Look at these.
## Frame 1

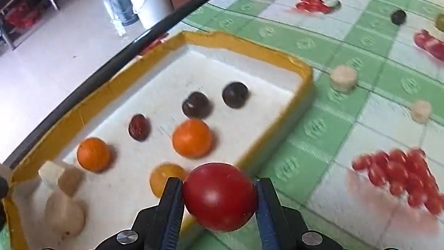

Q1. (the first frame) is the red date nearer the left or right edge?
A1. left

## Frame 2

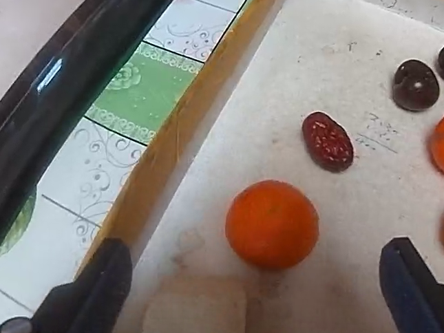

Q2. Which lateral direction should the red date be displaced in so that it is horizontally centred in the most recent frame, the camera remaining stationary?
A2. left

